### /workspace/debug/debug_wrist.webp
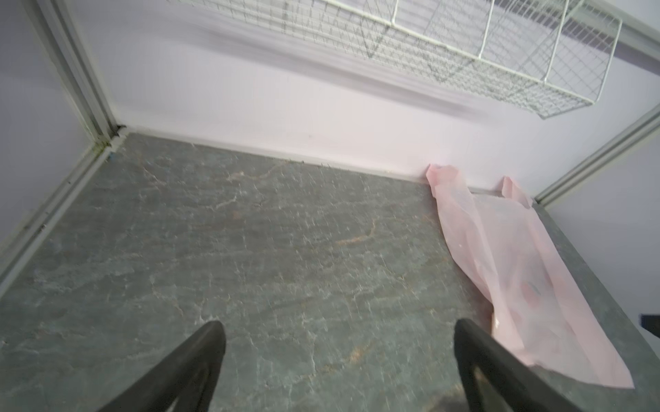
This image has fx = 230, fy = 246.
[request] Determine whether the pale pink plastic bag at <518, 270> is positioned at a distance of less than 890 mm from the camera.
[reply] Yes
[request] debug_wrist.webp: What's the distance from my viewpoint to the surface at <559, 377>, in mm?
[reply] 393 mm
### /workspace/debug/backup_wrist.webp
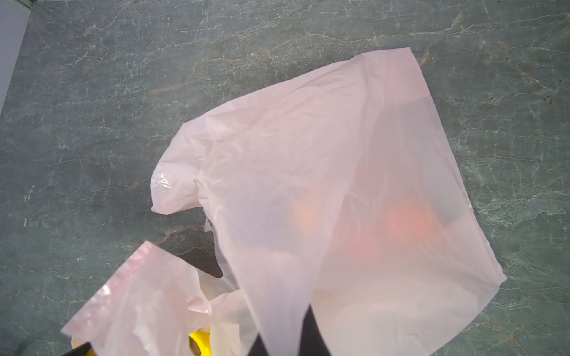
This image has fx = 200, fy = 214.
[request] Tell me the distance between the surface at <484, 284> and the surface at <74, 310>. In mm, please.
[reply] 652 mm
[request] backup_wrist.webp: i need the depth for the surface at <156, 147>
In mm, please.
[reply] 369 mm
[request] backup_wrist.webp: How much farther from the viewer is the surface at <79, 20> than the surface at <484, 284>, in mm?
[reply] 191 mm
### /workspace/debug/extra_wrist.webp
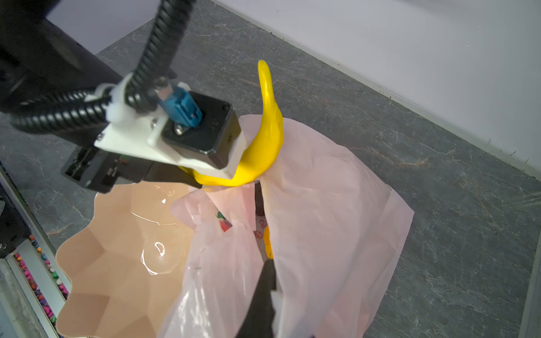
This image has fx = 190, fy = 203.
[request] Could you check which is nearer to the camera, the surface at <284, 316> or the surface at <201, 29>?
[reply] The surface at <284, 316>
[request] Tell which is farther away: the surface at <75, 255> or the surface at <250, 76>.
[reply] The surface at <250, 76>
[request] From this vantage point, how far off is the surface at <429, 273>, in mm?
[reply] 329 mm
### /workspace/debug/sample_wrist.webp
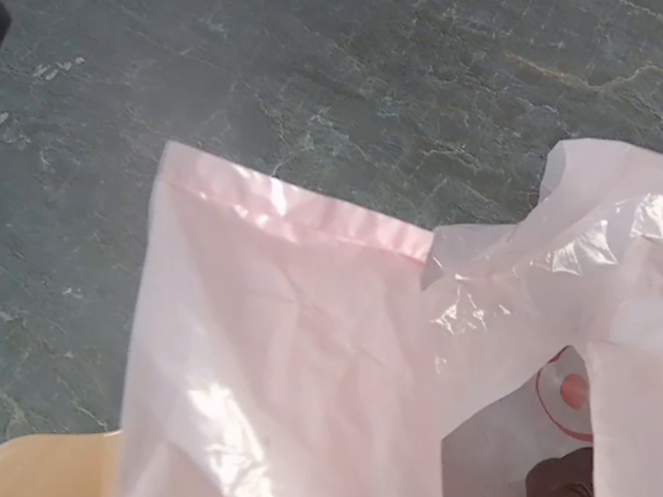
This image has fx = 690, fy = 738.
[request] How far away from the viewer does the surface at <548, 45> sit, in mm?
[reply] 508 mm
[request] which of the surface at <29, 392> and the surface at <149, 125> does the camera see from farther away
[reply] The surface at <149, 125>
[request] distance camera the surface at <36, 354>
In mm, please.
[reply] 504 mm
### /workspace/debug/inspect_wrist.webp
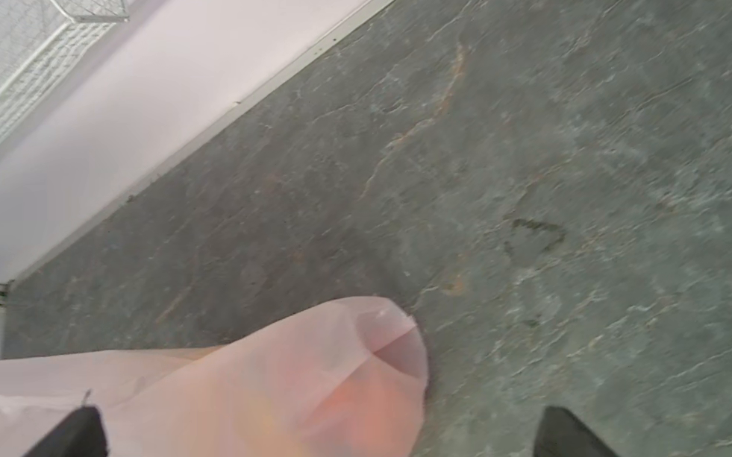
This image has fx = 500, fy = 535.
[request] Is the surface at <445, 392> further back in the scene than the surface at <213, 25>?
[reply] No
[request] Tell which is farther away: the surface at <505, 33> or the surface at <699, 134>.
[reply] The surface at <505, 33>
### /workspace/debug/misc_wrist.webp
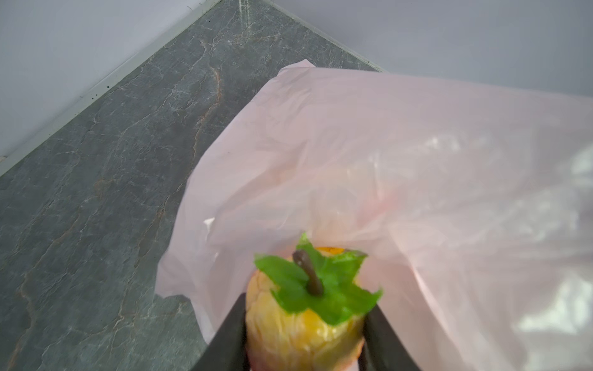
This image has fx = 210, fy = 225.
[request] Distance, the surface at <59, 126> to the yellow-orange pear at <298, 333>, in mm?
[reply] 470 mm
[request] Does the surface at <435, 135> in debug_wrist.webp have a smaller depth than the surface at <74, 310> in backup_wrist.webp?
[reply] No
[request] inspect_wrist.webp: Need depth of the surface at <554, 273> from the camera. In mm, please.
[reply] 418 mm
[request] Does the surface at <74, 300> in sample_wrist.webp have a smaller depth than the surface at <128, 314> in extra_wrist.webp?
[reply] No
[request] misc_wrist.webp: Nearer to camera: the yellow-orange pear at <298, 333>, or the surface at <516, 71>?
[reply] The yellow-orange pear at <298, 333>
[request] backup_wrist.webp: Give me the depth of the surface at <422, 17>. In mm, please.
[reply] 306 mm
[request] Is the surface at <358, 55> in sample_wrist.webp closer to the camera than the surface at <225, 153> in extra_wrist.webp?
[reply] No
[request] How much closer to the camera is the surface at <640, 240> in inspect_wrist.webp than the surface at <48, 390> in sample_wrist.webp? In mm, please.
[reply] 92 mm
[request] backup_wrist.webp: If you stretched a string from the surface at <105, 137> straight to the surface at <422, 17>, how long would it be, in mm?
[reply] 595 mm
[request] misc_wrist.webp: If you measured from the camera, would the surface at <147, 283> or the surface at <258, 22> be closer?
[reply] The surface at <147, 283>
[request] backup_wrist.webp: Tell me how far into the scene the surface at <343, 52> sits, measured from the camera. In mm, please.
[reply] 322 mm
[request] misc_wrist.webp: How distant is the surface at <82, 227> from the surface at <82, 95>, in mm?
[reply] 209 mm
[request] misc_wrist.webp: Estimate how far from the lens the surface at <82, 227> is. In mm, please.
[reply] 292 mm
